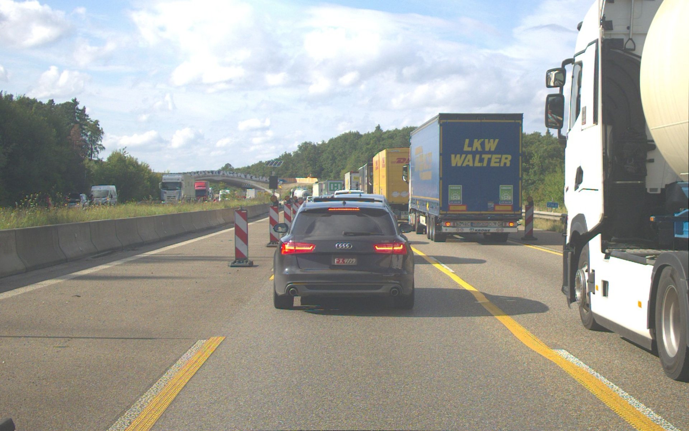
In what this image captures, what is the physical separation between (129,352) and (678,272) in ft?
16.9

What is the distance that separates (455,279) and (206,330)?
908cm

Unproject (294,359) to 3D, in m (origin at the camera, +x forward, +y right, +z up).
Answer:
(11.30, -0.44, -1.35)

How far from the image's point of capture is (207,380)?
10.1 meters

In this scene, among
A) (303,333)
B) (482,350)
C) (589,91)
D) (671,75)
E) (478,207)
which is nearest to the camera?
(671,75)

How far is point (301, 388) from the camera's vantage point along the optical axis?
31.9ft

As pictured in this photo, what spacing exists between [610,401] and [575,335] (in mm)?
4446

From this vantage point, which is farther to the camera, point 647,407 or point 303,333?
point 303,333

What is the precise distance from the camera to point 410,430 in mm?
7992

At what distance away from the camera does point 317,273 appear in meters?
15.2

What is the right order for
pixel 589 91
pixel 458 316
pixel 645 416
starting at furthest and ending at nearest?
pixel 458 316 > pixel 589 91 > pixel 645 416

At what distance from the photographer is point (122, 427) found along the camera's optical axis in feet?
26.3

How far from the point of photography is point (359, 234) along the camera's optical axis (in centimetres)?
1526

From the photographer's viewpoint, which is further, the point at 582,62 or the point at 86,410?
the point at 582,62

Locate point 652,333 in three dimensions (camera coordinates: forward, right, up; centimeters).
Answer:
(1101, 278, -109)

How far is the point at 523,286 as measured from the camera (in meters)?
20.4

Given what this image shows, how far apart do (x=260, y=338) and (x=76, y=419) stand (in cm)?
526

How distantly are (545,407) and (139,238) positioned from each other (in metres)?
27.6

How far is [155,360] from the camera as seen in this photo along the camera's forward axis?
11197 millimetres

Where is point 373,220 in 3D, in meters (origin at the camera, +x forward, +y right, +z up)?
(15.69, 0.40, -0.11)

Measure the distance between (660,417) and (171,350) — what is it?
16.7 ft

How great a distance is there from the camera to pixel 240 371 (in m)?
10.7

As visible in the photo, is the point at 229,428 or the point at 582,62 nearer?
the point at 229,428
